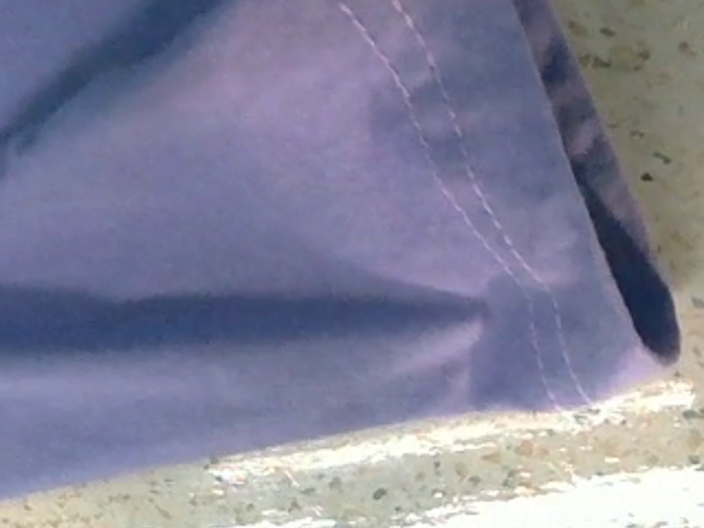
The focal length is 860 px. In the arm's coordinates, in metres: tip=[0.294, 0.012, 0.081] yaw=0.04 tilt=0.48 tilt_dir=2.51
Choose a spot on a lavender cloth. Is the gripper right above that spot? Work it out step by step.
Lavender cloth: at (71, 106)
Where the gripper would land: (436, 268)
Offset right in the image ~ -0.074 m
Offset up in the image ~ 0.027 m
Image right, in the arm's axes = (cos(yaw), sin(yaw)) = (cos(0.04), sin(0.04)) = (0.999, 0.040)
Image up, in the arm's axes = (-sin(yaw), cos(yaw)) = (-0.040, 0.999)
Move = offset right * image right + offset up * image up = -0.074 * (0.999, 0.040) + 0.027 * (-0.040, 0.999) = (-0.075, 0.024) m
Goal = tip + move = (0.294, 0.012) + (-0.075, 0.024) = (0.219, 0.036) m
Length of the move = sqrt((-0.075)**2 + 0.024**2) = 0.079 m
Lined up (within 0.02 m)? 0.079 >= 0.02, so no
